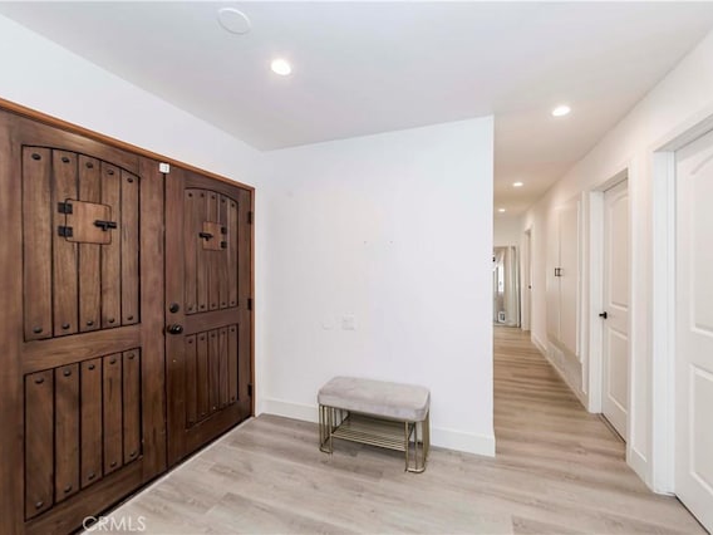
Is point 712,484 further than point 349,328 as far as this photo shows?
No

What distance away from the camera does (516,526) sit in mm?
1553

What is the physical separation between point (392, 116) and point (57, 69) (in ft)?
6.33

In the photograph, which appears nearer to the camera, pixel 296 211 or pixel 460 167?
pixel 460 167

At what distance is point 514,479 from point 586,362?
1624mm

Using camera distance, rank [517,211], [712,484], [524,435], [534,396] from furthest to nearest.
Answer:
[517,211] > [534,396] > [524,435] > [712,484]

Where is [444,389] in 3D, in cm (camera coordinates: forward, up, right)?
(233, -99, 73)

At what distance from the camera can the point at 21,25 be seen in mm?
1514

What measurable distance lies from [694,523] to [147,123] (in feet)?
13.2

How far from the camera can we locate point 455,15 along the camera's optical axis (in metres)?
1.31

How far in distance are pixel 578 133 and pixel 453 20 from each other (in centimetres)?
184

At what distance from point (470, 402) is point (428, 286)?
0.96 metres

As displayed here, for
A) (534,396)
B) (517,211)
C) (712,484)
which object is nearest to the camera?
(712,484)

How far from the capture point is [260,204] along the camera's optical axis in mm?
2962

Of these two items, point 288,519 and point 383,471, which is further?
point 383,471

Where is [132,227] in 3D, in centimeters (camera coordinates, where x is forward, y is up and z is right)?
(196, 25, -141)

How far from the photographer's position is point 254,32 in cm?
147

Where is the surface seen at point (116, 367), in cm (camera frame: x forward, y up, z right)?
(188, -61, -144)

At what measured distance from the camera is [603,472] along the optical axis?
1921mm

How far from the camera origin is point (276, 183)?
2947 mm

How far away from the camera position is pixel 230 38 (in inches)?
59.6

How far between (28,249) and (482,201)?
267 cm

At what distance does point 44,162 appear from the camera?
5.21 ft
